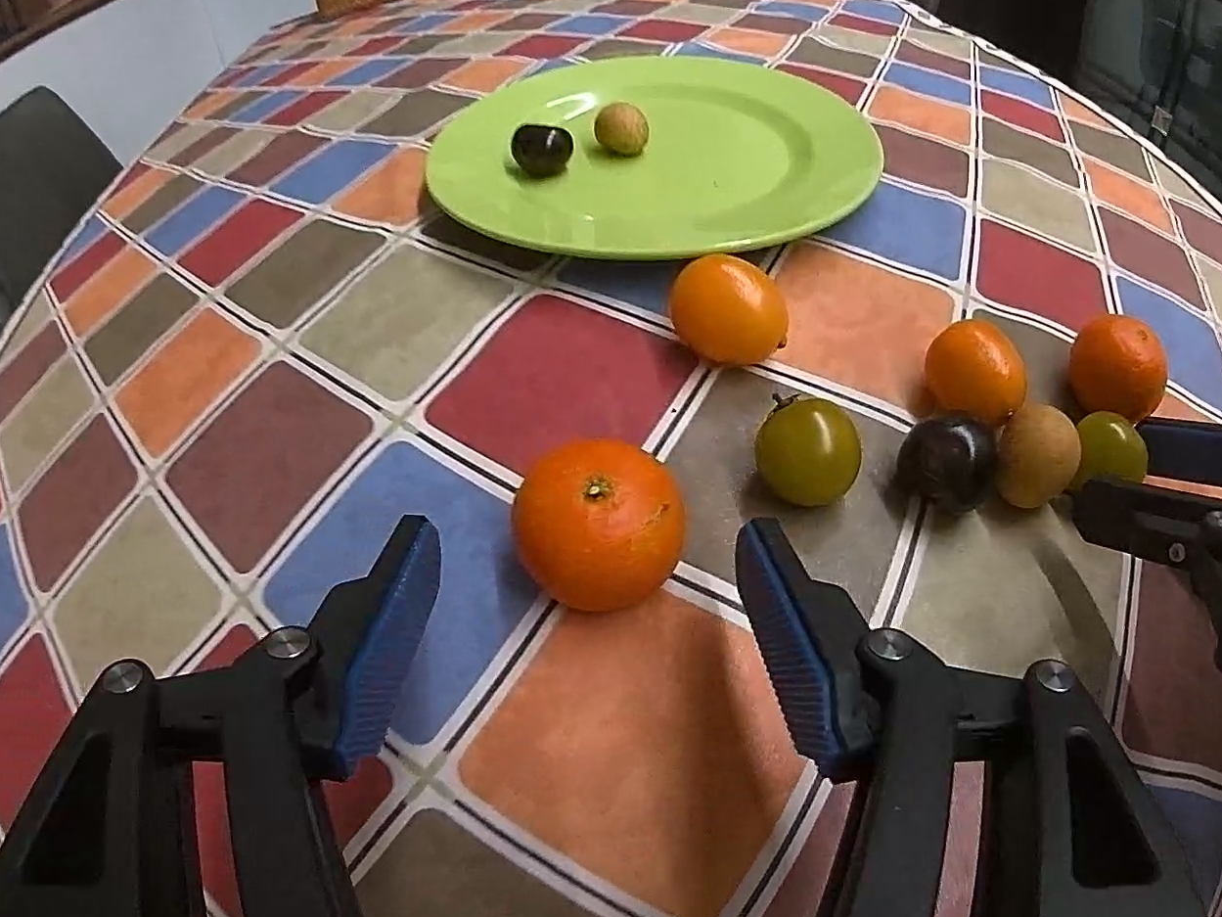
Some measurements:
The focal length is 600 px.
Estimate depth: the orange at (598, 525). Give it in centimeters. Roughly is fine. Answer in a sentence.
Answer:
The orange at (598, 525) lies at roughly 12 centimeters from the camera.
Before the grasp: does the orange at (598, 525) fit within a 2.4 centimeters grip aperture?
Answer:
no
